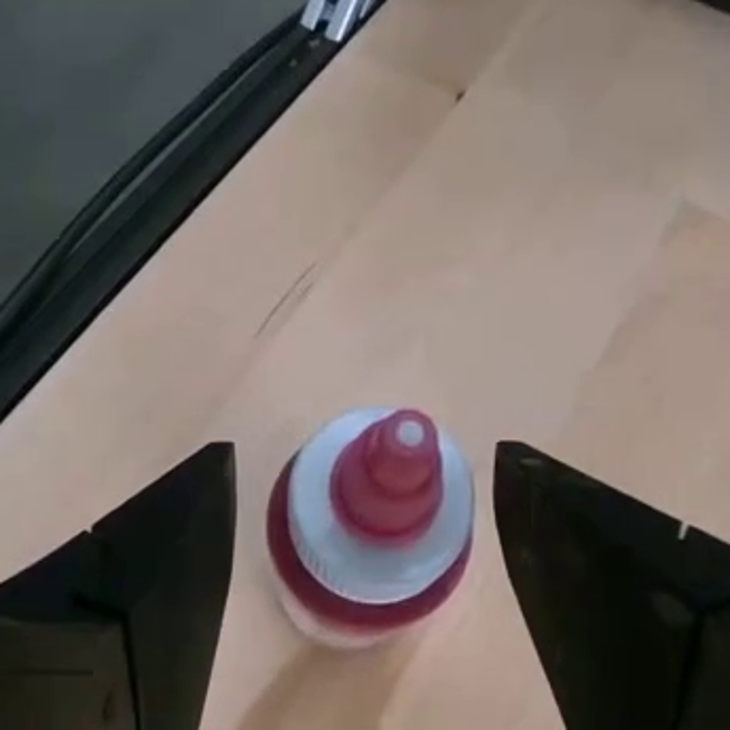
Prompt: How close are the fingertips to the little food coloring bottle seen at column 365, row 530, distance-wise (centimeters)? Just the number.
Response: 2

